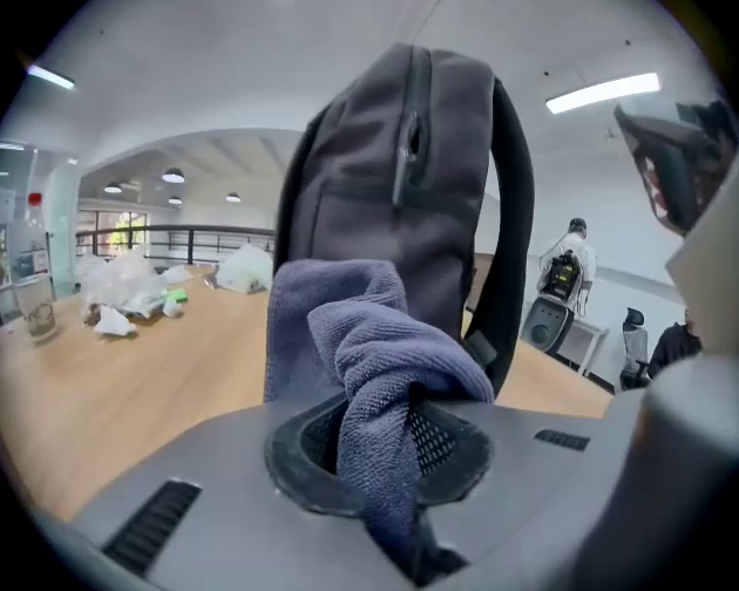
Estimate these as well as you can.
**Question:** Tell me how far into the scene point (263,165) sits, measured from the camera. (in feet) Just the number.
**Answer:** 14.3

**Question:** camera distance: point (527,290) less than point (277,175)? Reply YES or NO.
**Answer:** YES.

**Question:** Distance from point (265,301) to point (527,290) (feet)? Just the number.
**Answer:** 12.0

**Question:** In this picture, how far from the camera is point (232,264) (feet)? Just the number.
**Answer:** 1.3

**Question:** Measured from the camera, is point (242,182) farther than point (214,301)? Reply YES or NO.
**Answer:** YES.

